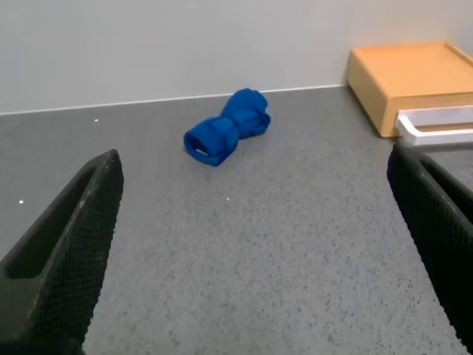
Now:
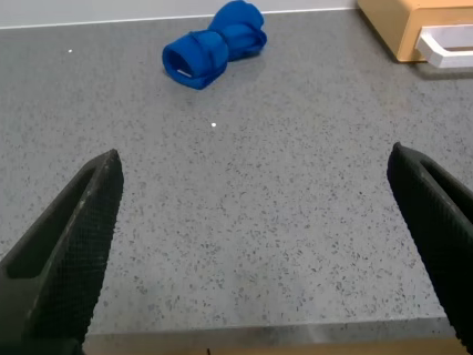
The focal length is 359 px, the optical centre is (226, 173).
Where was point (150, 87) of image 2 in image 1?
[173, 164]
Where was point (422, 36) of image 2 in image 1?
[399, 117]
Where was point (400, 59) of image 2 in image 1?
[383, 135]
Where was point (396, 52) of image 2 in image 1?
[379, 129]
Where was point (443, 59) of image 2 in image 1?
[417, 138]
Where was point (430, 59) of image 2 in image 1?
[406, 138]
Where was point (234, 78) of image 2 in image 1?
[244, 155]
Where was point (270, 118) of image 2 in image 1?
[274, 191]
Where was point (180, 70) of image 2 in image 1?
[198, 149]
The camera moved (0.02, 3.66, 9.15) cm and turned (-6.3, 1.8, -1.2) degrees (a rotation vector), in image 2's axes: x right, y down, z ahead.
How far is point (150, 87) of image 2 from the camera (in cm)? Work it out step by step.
Same point in image 1: (173, 164)
Lens distortion: small
With the camera's turn undone = (173, 164) rotated by (6.3, -1.8, 1.2) degrees = (161, 123)
Disparity in y = 123 - 87 = 36 px
Pixels from centre = 123 - 173 = -50 px
Depth = (focal length * move down - pixels from centre * move ahead) / disparity = (359 * 3.66 - (-50) * 9.15) / 36 = (1313.94 - (-457.5)) / 36 = 1771.44 / 36 = 49.2 cm
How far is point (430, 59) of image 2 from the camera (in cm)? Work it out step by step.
Same point in image 1: (406, 138)
Lens distortion: small
With the camera's turn undone = (406, 138) rotated by (6.3, -1.8, 1.2) degrees = (396, 102)
Disparity in y = 102 - 59 = 43 px
Pixels from centre = 102 - 173 = -71 px
Depth = (focal length * move down - pixels from centre * move ahead) / disparity = (359 * 3.66 - (-71) * 9.15) / 43 = (1313.94 - (-649.65)) / 43 = 1963.59 / 43 = 45.7 cm
